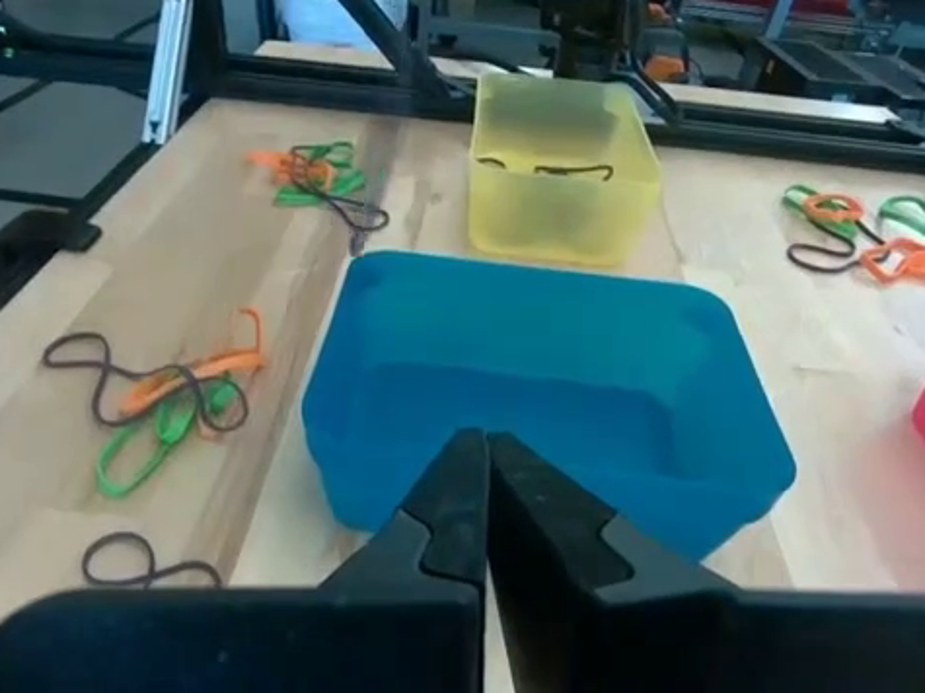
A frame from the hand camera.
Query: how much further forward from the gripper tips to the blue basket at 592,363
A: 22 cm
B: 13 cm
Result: A
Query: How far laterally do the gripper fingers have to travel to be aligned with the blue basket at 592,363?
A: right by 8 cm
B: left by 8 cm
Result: A
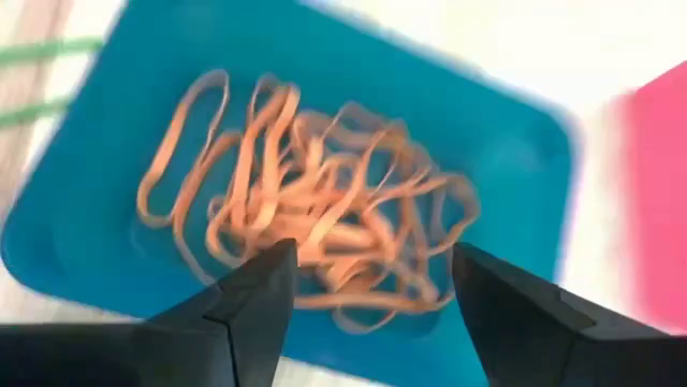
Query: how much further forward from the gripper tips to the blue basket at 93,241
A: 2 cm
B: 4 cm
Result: B
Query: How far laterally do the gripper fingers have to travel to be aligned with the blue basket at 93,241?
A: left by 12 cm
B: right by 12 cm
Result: A
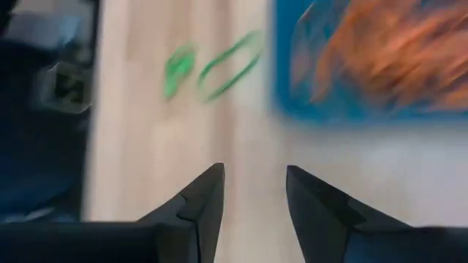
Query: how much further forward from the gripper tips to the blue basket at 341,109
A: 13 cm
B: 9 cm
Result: B
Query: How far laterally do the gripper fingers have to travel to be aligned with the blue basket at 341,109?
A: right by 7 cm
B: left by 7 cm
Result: A
